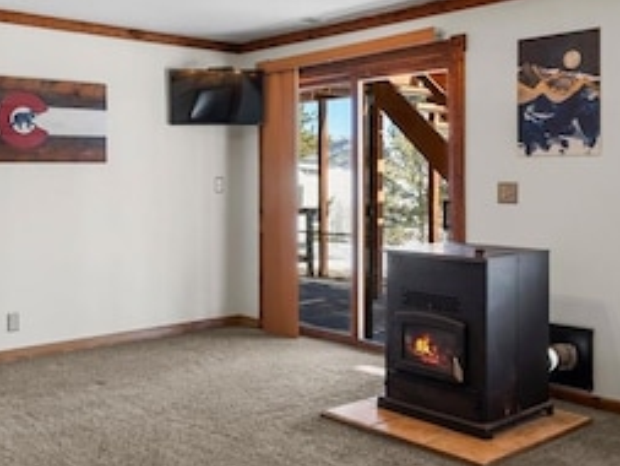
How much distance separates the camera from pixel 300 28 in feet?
20.2

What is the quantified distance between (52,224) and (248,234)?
1.75 m

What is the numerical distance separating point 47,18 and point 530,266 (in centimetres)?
374

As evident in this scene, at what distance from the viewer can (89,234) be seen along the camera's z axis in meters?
5.89

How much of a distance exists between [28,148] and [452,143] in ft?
9.73

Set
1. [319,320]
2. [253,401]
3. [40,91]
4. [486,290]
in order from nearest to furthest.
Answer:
[486,290] → [253,401] → [40,91] → [319,320]

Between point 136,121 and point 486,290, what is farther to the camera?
point 136,121

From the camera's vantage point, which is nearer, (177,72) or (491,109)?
(491,109)

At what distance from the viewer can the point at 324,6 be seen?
539 centimetres

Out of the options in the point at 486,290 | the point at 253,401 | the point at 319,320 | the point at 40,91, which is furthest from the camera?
the point at 319,320

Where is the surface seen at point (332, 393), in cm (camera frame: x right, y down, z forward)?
(12, 95, 481)

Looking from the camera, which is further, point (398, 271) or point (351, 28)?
point (351, 28)

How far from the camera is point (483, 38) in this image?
5.08m

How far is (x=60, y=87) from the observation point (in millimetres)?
5622

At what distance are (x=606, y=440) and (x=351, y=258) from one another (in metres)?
2.53

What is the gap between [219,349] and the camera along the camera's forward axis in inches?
233

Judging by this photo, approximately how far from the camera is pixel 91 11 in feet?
17.7

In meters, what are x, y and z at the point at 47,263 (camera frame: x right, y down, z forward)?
(-1.93, 0.22, 5.67)

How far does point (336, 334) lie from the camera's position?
6257 mm

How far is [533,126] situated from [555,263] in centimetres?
83

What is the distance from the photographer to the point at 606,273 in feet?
15.1

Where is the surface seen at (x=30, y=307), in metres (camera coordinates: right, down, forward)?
(-2.03, 0.54, 5.59)

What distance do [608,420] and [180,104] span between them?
12.5 ft
